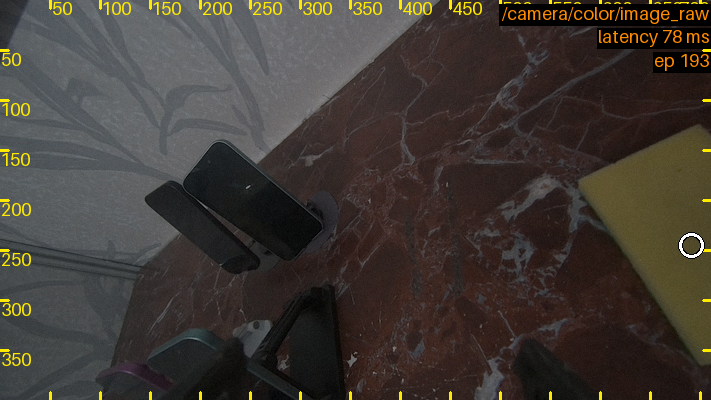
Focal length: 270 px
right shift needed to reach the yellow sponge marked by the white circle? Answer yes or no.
Yes
